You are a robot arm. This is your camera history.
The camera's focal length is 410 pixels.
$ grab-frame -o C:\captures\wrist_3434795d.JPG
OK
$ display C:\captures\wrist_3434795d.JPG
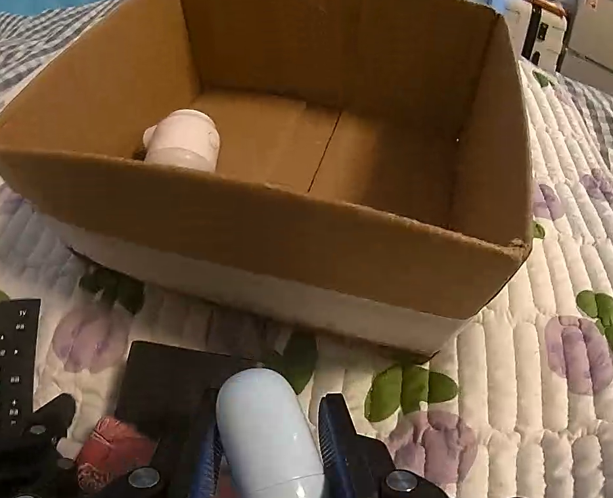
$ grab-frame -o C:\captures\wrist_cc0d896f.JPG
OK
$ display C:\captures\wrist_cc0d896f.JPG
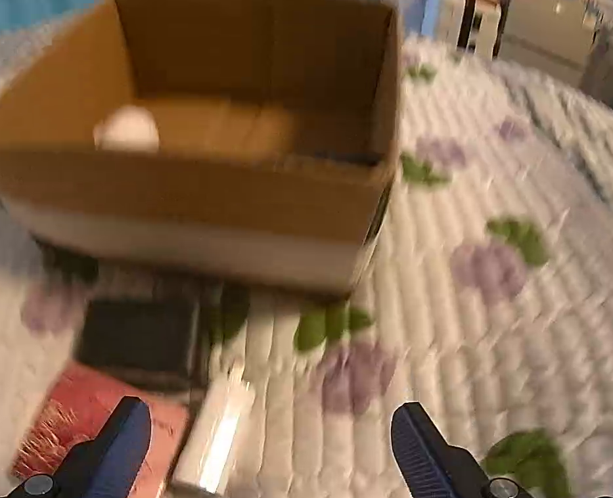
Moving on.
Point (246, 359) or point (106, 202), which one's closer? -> Point (106, 202).
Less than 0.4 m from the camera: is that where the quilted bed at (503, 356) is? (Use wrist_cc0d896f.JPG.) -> Yes.
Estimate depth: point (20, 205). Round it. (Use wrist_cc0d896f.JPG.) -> About 0.19 m.
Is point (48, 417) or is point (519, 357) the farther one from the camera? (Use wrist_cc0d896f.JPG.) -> Point (519, 357).
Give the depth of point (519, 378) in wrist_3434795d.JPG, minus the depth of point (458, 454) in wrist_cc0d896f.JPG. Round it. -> 0.09 m.
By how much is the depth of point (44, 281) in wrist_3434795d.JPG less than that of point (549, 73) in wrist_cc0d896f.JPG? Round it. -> 1.18 m.
